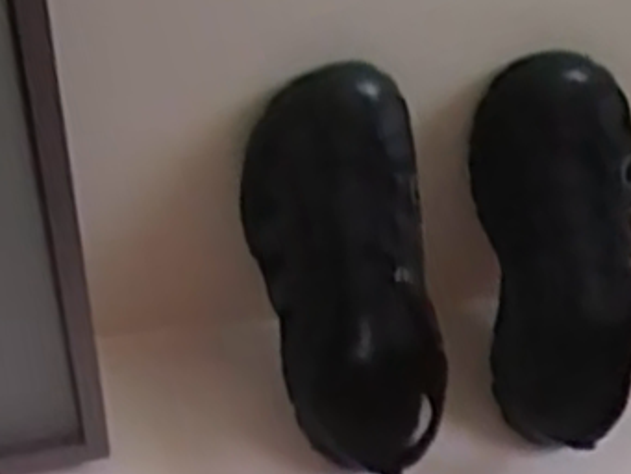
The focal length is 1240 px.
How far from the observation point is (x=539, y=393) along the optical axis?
890mm

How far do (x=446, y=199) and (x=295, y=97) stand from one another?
15.9cm

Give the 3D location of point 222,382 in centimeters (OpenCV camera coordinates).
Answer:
(-7.8, 12.2, 104.2)

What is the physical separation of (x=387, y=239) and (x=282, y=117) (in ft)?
0.36

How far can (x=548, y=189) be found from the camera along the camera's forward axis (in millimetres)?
857

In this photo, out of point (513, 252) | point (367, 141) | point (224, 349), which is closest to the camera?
point (367, 141)

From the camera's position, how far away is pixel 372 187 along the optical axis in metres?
0.82

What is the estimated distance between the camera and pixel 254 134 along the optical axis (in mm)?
852

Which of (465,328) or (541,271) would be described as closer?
(541,271)

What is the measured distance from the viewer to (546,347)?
2.819ft

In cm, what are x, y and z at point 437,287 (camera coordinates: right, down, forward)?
(9.4, 3.9, 94.8)

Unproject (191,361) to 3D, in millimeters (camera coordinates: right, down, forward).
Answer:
(-104, 105, 1042)

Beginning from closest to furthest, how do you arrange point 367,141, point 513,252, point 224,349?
1. point 367,141
2. point 513,252
3. point 224,349

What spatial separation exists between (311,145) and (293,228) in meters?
0.06

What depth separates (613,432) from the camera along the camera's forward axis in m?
0.92

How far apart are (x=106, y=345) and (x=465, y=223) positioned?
1.068ft

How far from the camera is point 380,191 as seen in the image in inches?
32.24

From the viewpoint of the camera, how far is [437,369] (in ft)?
2.69

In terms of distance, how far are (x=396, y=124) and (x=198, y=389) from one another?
1.165 feet

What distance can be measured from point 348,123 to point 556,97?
5.62 inches

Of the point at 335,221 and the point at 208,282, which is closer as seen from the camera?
the point at 335,221

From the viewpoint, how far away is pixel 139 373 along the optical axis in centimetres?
105.6
